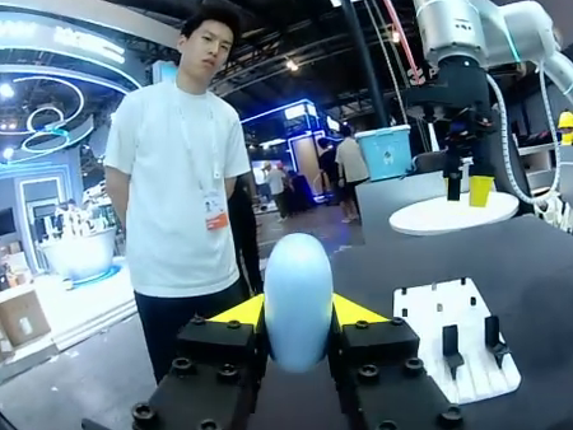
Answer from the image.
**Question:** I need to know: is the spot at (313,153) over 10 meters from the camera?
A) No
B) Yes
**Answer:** A

